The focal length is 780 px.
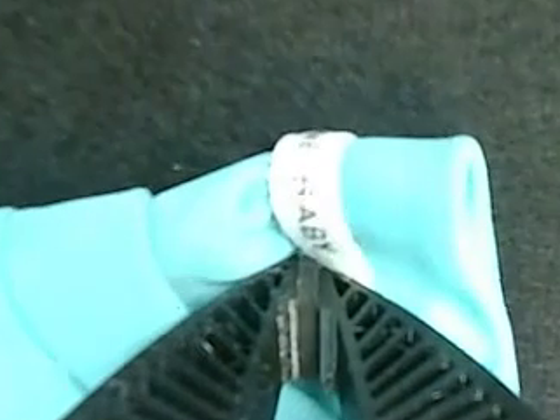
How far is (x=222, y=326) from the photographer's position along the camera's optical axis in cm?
11.7

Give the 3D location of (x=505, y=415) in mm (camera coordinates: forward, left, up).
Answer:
(94, -27, -25)

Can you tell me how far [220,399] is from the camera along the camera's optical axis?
4.02 inches

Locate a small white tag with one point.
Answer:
(314, 194)

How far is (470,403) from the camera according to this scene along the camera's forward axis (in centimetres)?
9.7

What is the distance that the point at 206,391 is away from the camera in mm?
103

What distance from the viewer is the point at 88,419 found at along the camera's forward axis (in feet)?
0.32

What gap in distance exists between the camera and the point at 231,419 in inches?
3.90

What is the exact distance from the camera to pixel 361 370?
105 millimetres

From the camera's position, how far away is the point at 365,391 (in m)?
0.10
